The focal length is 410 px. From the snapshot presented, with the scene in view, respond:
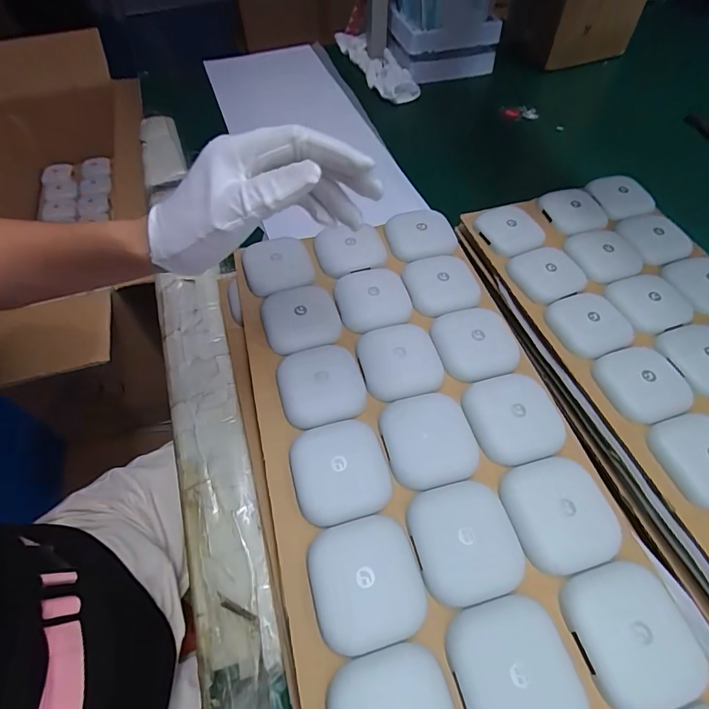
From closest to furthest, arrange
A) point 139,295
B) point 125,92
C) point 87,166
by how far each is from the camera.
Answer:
1. point 139,295
2. point 125,92
3. point 87,166

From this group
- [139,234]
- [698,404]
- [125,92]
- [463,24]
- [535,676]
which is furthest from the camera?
[125,92]

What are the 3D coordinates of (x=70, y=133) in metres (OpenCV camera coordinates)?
(-0.614, -0.479, 0.890)

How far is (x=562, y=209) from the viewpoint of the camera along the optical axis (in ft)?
1.490

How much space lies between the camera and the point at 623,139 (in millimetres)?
705

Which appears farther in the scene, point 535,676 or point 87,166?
point 87,166

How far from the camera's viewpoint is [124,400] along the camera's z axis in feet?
2.312

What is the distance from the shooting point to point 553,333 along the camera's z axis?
1.233ft

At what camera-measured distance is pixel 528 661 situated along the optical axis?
0.217 metres

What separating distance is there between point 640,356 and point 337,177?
0.293 m

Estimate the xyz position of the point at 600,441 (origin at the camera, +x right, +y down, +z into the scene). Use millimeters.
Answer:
(201, 71, 337)

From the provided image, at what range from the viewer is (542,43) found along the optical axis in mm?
814

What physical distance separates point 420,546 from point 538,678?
0.277ft

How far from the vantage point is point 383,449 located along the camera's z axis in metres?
0.293

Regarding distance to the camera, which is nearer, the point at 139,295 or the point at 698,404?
the point at 698,404

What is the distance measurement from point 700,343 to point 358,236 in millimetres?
315

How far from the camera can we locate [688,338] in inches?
14.17

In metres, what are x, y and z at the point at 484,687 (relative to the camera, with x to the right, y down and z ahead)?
(0.068, 0.173, 0.214)

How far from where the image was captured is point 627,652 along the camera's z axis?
22.2cm

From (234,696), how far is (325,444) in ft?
0.558

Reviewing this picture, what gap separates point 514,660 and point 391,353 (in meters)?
0.205

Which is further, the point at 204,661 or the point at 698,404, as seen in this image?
the point at 698,404

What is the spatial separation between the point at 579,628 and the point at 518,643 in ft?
0.129
